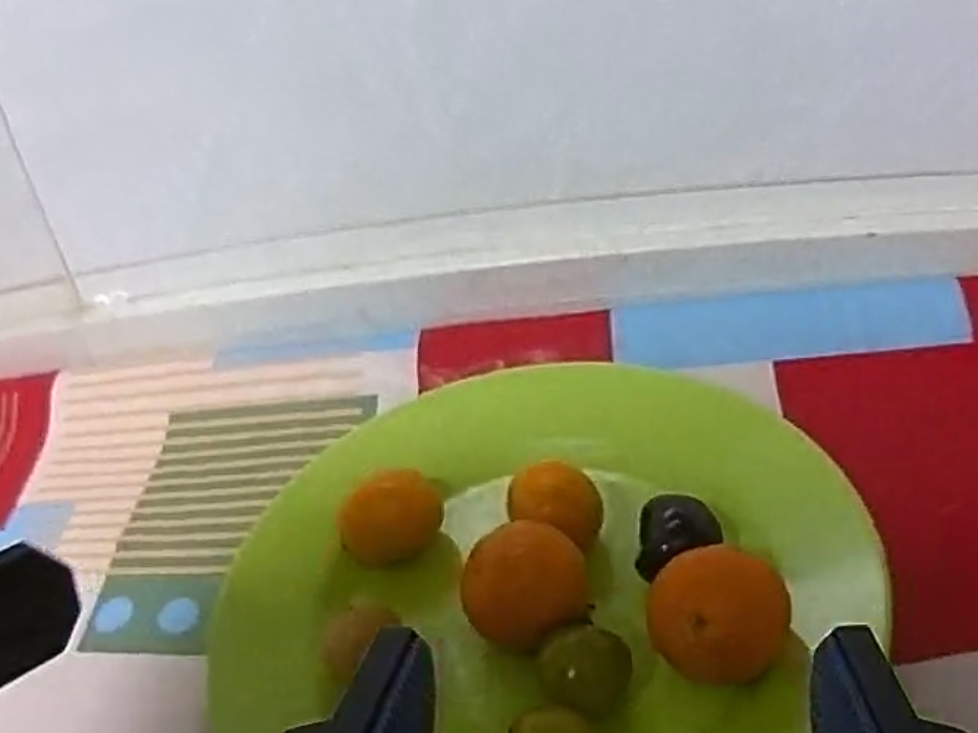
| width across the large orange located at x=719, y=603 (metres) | 0.040 |
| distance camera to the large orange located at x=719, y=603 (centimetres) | 24.1 |
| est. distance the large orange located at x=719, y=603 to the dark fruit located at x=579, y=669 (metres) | 0.043 |
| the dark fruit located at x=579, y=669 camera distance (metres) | 0.243 |
